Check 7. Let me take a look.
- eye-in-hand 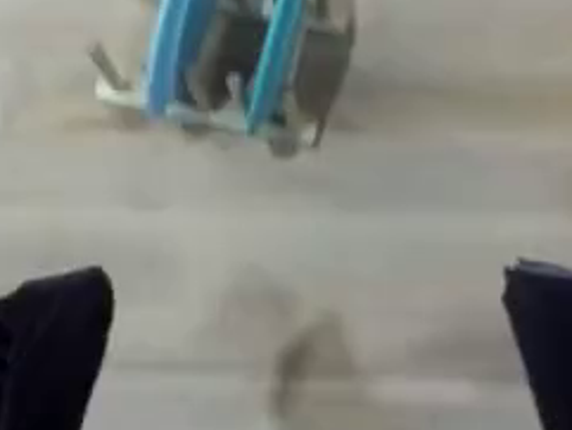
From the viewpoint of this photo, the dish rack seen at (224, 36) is 49.8 centimetres away.
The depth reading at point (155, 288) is 47.4 centimetres.
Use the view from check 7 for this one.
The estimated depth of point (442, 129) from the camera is 48.2 centimetres.
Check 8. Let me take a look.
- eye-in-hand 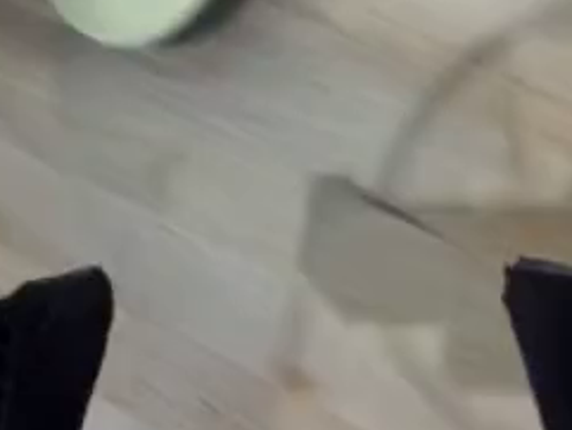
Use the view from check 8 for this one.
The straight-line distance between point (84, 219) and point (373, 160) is 13.6 centimetres.
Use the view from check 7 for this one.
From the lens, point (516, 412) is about 44.7 centimetres away.
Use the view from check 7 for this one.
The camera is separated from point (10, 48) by 51.2 centimetres.
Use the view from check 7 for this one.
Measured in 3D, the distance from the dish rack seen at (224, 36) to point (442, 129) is 13.5 centimetres.
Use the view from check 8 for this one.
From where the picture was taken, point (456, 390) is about 35.2 centimetres away.
